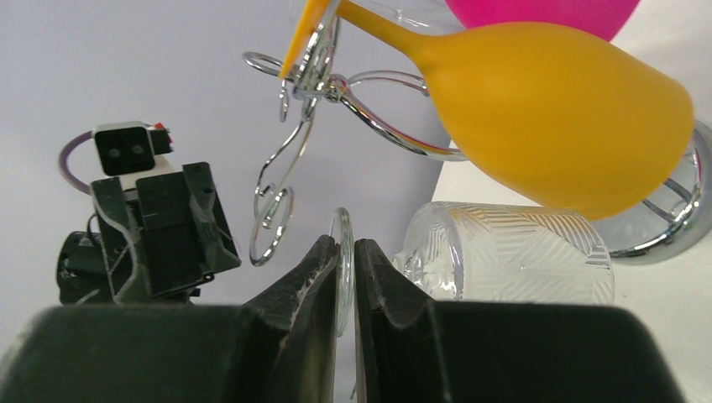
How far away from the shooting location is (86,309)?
0.110ft

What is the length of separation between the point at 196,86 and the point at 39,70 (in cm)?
21.4

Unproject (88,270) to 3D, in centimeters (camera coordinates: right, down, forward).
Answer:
(-24.0, 6.4, 32.5)

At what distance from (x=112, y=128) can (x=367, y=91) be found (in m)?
0.445

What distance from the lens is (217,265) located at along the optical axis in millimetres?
282

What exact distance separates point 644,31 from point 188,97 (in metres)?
0.605

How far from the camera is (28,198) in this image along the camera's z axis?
553mm

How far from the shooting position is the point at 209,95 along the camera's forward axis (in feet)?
1.943

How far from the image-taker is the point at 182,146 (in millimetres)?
599

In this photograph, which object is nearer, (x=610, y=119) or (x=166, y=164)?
(x=610, y=119)

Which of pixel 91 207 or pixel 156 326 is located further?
pixel 91 207

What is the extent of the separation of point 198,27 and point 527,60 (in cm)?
55.6

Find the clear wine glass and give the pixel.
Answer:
(512,252)

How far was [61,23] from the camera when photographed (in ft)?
1.695

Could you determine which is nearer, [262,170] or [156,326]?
[156,326]

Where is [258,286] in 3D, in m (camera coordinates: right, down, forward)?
(-0.182, 0.166, 0.694)

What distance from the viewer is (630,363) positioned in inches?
1.21

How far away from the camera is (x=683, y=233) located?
0.299 meters
